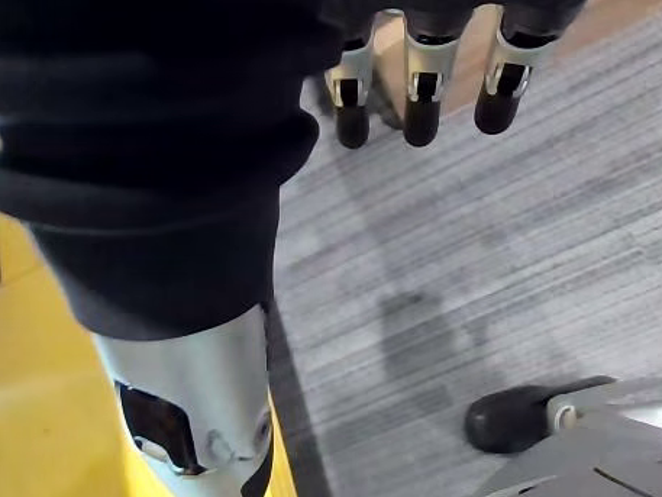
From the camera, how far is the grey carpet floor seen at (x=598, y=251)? 544 mm
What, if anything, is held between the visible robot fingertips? Nothing can be seen held between the visible fingertips.
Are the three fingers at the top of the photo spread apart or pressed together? The three fingers are spread apart with gaps between them.
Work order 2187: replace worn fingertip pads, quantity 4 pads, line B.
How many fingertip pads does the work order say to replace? The work order says to replace 4 pads.
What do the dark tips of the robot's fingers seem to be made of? Black rubber or plastic
